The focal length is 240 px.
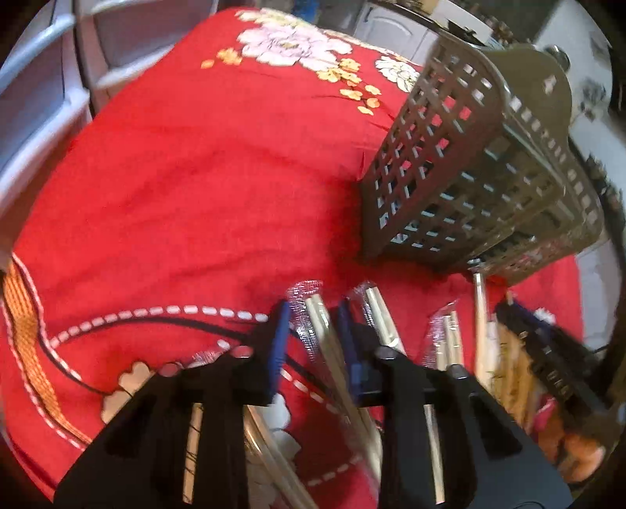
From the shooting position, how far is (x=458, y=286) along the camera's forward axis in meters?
0.150

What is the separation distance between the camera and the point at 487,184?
8.1 cm

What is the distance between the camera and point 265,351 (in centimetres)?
8.1

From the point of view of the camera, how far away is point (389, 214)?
12.6 centimetres

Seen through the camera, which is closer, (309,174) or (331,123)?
(309,174)

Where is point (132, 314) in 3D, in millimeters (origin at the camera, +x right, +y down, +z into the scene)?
(-90, 32, 92)

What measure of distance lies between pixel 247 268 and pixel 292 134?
110 mm

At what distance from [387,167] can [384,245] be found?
0.048m

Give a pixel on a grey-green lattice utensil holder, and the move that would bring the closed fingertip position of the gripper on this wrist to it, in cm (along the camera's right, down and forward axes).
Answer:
(481,165), offset (6.5, -6.7, -5.9)

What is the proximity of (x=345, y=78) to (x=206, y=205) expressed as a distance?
238 mm

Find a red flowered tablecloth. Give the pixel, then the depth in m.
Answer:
[188, 188], 0.129 m

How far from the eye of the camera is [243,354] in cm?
7.7

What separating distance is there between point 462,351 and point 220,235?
168 mm

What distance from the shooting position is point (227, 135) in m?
0.154

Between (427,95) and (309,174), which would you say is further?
(309,174)

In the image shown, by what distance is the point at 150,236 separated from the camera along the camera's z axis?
112 millimetres

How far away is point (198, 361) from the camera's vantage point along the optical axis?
0.310 feet

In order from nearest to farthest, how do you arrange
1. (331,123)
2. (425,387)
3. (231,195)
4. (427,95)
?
1. (425,387)
2. (427,95)
3. (231,195)
4. (331,123)

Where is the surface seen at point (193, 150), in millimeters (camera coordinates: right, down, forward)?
(-81, -68, 141)
